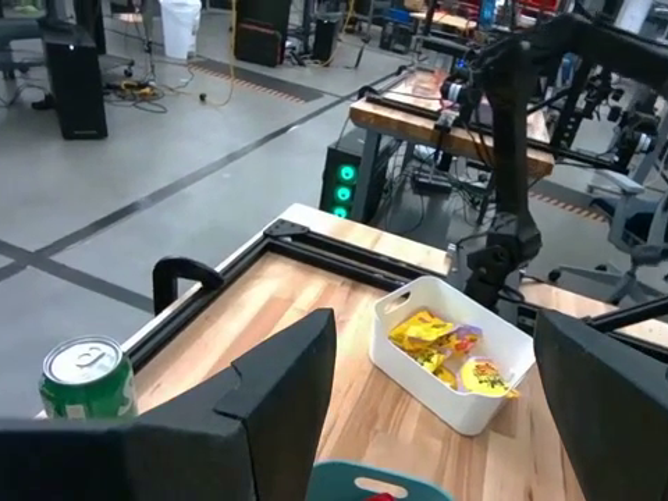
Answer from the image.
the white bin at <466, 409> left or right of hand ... right
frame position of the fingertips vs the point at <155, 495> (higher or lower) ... higher
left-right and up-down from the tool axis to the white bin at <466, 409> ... 0.065 m right; 0.284 m down
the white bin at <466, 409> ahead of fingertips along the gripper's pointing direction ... 0.323 m
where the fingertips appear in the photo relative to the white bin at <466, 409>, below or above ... above
